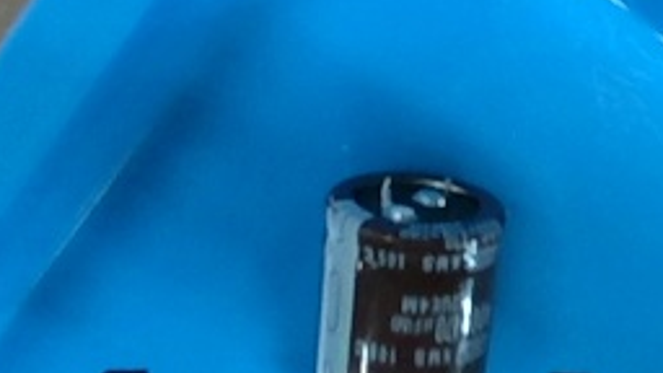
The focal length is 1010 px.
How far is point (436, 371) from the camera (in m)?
0.161
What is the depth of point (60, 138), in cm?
15.1
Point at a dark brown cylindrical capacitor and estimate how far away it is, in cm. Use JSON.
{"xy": [410, 237], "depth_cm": 15.5}
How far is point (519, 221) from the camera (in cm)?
18.6
